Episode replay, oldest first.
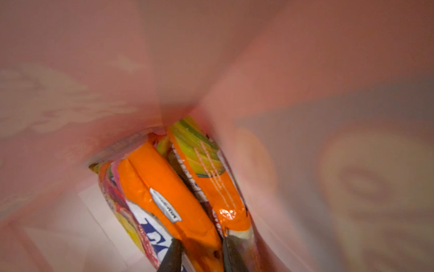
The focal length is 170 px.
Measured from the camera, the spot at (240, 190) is 11.9 cm away.
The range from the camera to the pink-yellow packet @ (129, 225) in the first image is 10.0 cm.
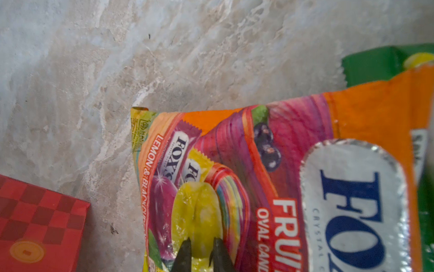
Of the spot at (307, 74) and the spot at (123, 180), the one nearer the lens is the spot at (307, 74).
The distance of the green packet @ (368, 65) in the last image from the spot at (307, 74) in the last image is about 2.8 cm.
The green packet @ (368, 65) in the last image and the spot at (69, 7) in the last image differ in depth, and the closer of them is the green packet @ (368, 65) in the last image.
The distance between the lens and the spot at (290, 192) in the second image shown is 8.3 cm.
